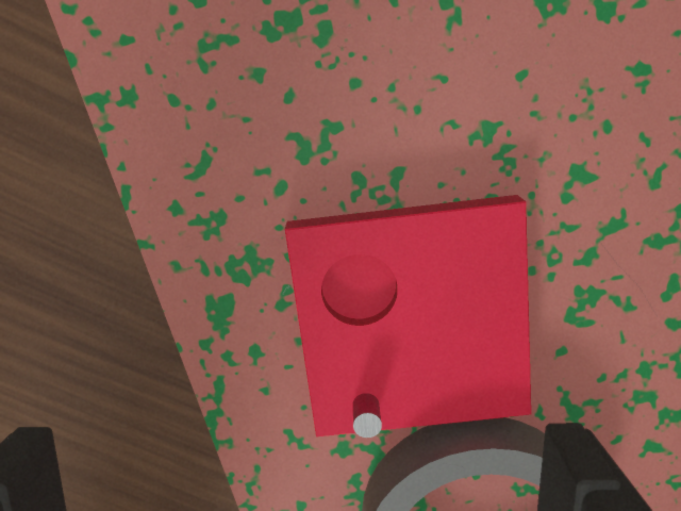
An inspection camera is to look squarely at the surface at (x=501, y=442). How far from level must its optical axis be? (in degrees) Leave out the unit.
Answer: 0
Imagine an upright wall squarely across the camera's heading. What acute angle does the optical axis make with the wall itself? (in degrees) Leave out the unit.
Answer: 18
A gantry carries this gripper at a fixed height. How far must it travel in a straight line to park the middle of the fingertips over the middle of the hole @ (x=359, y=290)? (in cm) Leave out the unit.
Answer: 1.7
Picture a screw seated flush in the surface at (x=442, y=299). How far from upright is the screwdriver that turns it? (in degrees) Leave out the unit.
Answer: 0
